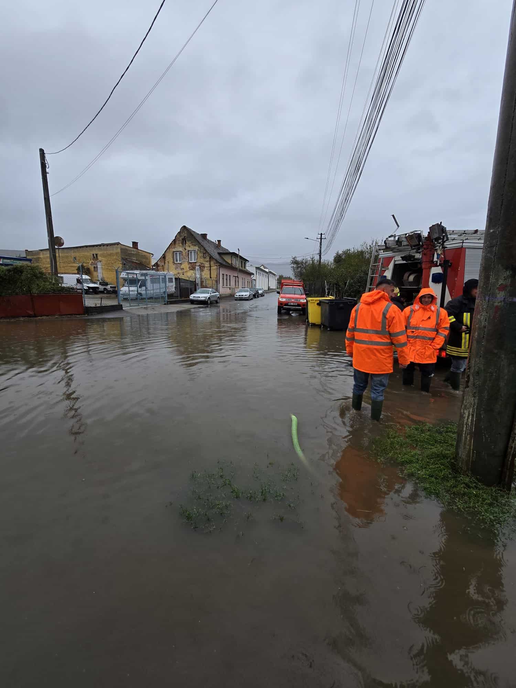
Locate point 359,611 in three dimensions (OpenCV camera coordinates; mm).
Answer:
(546, 1439, 1839)

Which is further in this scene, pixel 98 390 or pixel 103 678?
pixel 98 390

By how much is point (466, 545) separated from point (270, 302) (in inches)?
1403

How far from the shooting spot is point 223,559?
2.17m

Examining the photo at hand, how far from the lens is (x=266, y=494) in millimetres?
2811

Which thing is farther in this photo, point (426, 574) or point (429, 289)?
point (429, 289)

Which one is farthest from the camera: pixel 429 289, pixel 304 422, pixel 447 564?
pixel 429 289

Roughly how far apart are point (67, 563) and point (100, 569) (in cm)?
23

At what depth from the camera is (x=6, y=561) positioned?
7.04ft

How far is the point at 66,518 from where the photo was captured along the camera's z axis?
2527 millimetres

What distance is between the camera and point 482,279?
2707 mm

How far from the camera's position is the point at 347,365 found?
7500 millimetres

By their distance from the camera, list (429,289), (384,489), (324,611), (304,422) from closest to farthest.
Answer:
(324,611) < (384,489) < (304,422) < (429,289)

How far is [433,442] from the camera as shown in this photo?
368cm

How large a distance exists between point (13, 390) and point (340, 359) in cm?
651

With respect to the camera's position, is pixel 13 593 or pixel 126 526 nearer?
pixel 13 593

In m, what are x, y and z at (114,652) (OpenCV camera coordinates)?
(-0.68, 1.47, 1.63)

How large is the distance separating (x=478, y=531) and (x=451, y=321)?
3877 mm

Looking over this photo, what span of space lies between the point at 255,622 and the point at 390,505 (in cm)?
145

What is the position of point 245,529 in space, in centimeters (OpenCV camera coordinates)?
(-9, 132, 243)

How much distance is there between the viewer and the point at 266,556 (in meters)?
2.20

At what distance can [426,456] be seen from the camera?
132 inches

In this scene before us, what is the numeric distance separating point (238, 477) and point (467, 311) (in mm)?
4678
